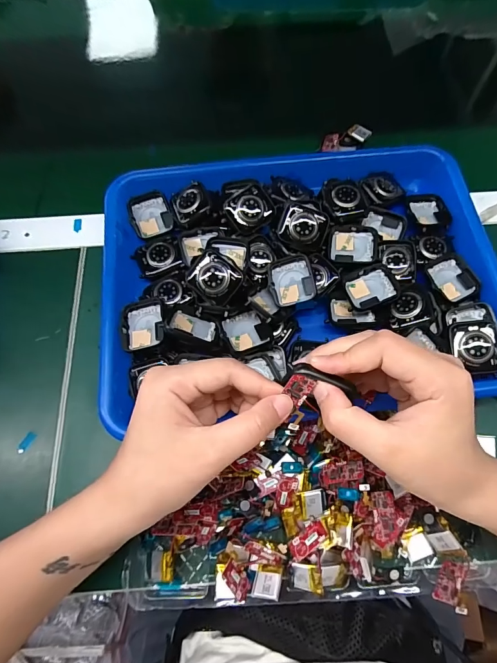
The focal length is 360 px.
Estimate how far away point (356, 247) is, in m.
0.309
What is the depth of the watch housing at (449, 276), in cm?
30.6
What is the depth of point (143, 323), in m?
0.277
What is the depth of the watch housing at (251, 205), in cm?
31.7
